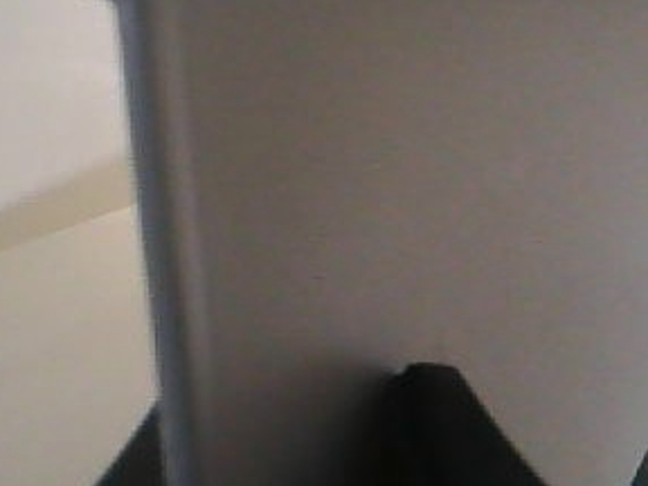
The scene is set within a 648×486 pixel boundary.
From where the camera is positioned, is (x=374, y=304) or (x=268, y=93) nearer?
(x=268, y=93)

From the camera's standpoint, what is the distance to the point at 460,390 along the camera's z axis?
11.0cm

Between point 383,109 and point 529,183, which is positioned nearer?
point 383,109

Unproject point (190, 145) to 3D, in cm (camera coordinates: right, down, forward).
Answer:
(-1.1, -0.8, 9.1)

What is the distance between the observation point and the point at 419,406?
9.9cm

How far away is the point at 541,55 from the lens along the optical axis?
0.167 meters

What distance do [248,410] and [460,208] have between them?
0.060m

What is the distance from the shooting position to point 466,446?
3.76 inches

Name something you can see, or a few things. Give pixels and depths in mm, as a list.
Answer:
- wall (466,208): 149 mm

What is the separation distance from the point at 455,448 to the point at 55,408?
0.304 meters

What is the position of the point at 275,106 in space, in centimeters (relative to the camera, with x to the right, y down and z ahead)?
(-0.4, -1.2, 10.1)

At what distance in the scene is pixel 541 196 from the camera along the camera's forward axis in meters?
0.185

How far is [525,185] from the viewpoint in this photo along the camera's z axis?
0.175m

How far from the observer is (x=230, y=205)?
0.317ft

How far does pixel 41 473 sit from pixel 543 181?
8.73 inches

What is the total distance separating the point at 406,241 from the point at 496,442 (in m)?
0.035

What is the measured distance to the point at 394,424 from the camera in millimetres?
103

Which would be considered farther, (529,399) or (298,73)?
(529,399)
